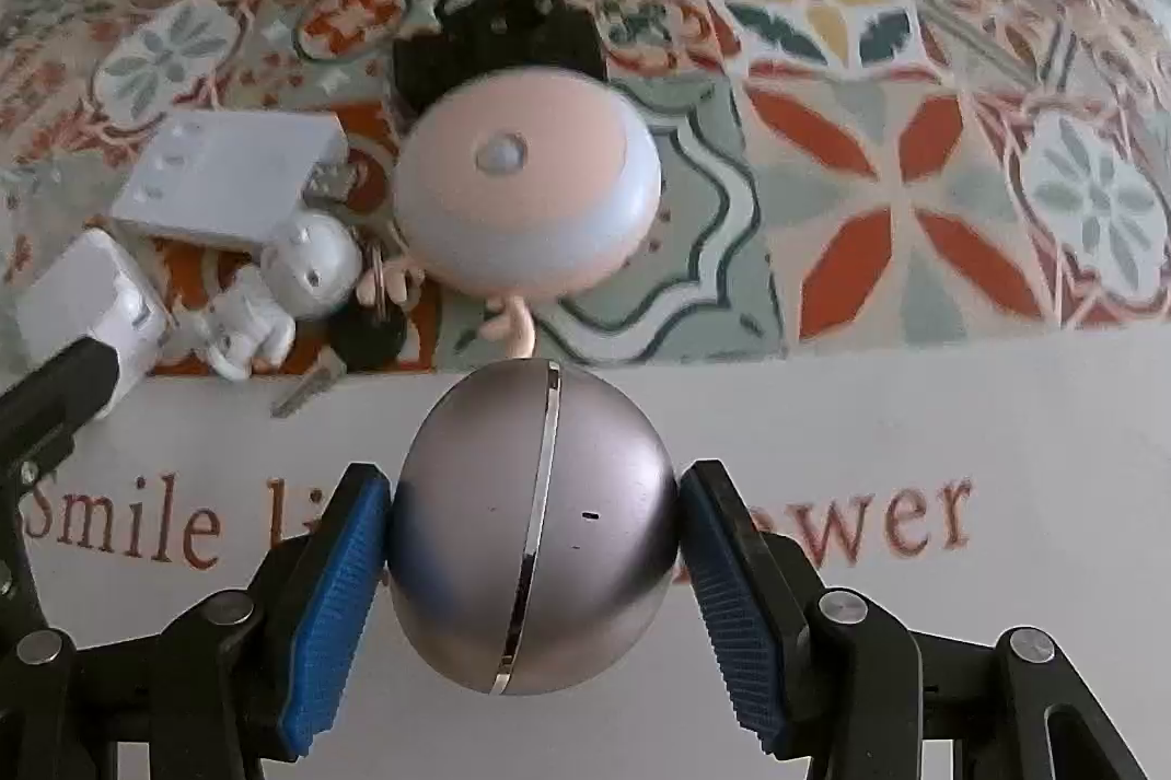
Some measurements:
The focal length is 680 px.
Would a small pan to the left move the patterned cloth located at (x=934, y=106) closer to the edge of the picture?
yes
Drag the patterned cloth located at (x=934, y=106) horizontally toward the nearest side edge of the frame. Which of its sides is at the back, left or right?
left
